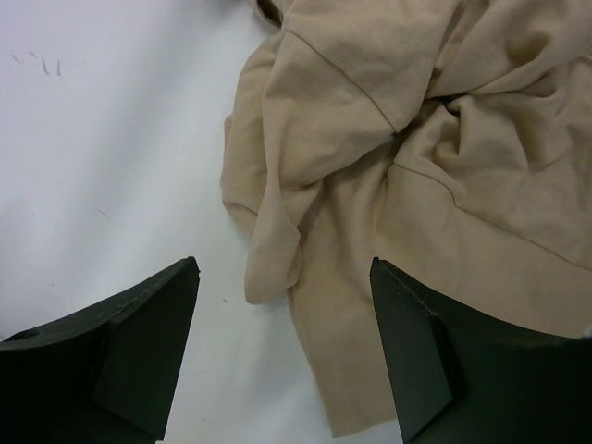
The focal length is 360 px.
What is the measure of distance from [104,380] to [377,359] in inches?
7.31

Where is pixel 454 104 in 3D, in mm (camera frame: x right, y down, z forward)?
(82, -62, 189)

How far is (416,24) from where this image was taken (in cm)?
16.4

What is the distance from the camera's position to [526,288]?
20.9 cm

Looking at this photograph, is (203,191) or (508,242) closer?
(508,242)

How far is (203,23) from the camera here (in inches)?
11.06

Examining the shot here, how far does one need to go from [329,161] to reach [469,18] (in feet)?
0.305

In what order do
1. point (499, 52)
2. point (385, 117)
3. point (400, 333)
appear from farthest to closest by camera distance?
point (385, 117) > point (499, 52) > point (400, 333)

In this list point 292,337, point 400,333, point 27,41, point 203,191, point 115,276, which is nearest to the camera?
point 400,333

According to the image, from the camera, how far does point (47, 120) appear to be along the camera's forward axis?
327 millimetres

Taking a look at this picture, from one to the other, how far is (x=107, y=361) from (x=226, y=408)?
0.708 ft

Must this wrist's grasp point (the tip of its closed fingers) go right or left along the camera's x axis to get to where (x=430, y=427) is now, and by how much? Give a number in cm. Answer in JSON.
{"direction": "right", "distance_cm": 3.8}

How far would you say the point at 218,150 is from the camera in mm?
274

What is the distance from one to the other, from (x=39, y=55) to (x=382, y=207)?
0.345 m

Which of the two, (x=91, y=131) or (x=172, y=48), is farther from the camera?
(x=91, y=131)

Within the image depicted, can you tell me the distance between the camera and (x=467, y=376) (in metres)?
0.066

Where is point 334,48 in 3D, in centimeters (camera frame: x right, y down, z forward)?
(1.7, -8.4, 17.4)

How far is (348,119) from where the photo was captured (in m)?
0.190

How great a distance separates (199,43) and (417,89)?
7.33 inches

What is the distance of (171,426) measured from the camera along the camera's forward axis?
0.280 meters

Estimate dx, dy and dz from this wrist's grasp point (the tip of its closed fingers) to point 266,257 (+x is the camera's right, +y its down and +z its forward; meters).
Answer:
(-0.012, 0.002, 0.060)

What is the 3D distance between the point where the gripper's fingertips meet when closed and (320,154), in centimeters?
7.5

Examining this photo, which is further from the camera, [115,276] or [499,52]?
[115,276]

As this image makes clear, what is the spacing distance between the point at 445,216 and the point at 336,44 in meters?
0.107

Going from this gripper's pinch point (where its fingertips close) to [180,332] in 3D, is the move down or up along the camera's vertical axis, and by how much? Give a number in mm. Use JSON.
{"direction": "down", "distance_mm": 21}

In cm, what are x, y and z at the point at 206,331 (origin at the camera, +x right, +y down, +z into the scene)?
(-7.0, 8.3, 27.3)

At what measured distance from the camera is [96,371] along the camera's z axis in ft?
0.249
